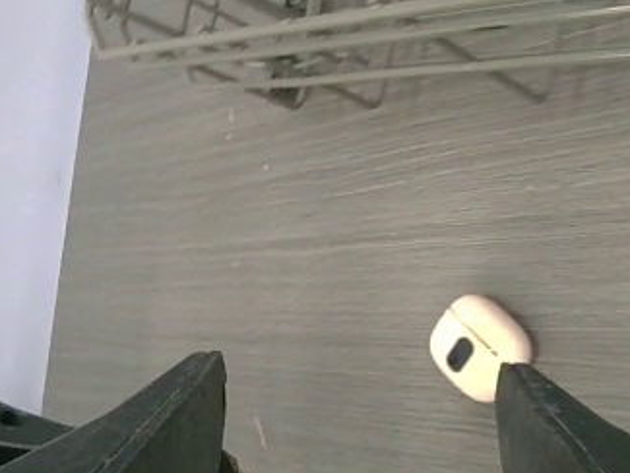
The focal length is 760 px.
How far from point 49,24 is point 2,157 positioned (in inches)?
6.05

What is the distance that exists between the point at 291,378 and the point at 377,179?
14.0cm

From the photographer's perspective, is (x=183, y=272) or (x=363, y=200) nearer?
(x=363, y=200)

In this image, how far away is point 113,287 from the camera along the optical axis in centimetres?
66.8

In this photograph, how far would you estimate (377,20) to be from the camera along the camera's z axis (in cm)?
27.5

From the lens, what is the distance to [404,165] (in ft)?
1.501

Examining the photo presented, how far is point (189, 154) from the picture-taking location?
625mm

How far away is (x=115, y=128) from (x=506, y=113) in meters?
0.422

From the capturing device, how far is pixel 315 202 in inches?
19.99

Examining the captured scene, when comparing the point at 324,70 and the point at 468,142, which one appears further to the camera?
the point at 324,70

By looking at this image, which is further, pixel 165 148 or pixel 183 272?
pixel 165 148

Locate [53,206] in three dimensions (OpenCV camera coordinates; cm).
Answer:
(-27.4, -3.0, 82.5)

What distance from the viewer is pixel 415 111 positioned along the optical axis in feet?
1.508

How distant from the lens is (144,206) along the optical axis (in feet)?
2.160

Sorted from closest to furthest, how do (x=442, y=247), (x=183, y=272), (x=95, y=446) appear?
(x=95, y=446) → (x=442, y=247) → (x=183, y=272)

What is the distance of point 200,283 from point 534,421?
0.482m

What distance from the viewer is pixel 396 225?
45.2 cm

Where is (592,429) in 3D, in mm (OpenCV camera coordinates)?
(39, 27, 103)

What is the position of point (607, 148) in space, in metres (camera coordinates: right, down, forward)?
(0.143, -0.043, 0.365)

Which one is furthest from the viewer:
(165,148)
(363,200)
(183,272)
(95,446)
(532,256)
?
(165,148)

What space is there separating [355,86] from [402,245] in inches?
4.70

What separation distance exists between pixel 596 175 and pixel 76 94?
0.639 metres

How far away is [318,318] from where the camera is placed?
48.3cm
